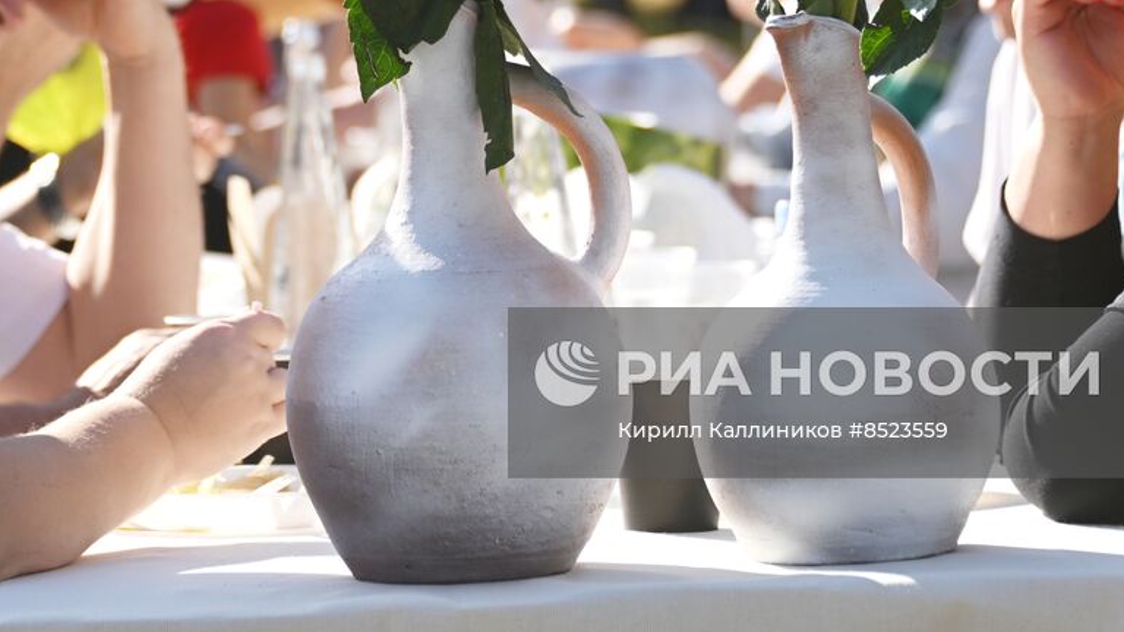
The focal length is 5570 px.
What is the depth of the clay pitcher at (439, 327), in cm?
302.4
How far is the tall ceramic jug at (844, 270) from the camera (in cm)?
304.0
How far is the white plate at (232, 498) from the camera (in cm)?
340.7
